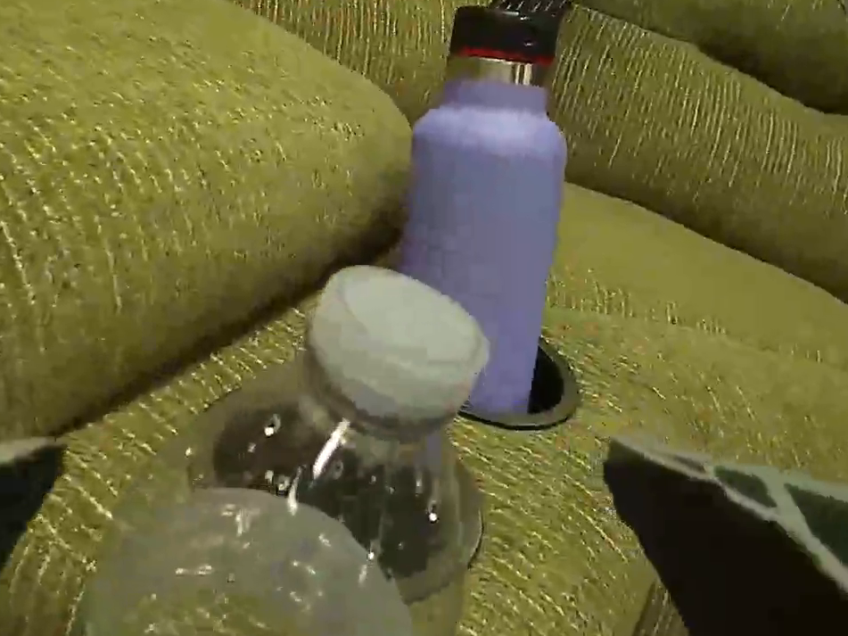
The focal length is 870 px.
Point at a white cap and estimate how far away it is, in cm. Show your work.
Pixel: (400, 348)
Endpoints: (316, 309), (473, 388)
Size in pixels = √((473 - 316)² + (388 - 309)²) = 176 px
Actual size ≈ 2.6 cm
Depth = focal length × actual size / size in pixels = 870 × 2.6 / 176 = 12.9 cm
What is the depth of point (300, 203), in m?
0.371
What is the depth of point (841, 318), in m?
0.886
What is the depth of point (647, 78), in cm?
98.9
